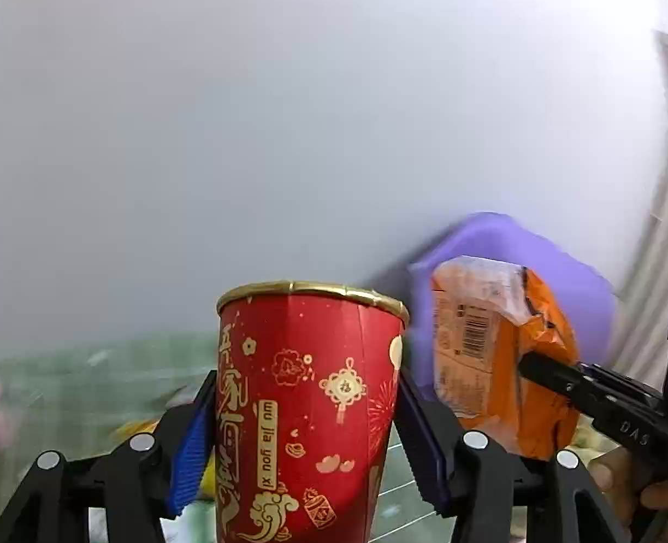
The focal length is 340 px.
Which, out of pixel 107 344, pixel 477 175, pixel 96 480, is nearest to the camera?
pixel 96 480

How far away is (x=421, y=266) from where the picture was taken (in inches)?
16.45

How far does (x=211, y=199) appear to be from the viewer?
0.34 metres

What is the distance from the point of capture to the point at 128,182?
0.965ft

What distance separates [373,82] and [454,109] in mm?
145

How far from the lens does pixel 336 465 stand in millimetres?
84

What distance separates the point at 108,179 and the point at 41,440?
0.31m

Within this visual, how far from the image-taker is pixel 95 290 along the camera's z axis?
1.024 ft

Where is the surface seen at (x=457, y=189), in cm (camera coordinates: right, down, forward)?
(19.5, -12.9, 49.1)

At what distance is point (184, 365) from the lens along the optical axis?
0.36 m

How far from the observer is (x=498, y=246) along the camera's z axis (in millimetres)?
430

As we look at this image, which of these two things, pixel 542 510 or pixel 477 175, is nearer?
pixel 542 510

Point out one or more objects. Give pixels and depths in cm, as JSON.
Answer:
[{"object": "red paper cup", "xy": [306, 432], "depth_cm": 8.4}]

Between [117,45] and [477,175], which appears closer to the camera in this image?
[117,45]

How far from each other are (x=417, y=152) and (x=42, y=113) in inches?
18.15

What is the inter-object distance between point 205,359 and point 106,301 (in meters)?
0.14

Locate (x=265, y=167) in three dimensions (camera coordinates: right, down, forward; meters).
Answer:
(-0.075, -0.117, 0.358)

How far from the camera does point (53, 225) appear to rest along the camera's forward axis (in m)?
0.27
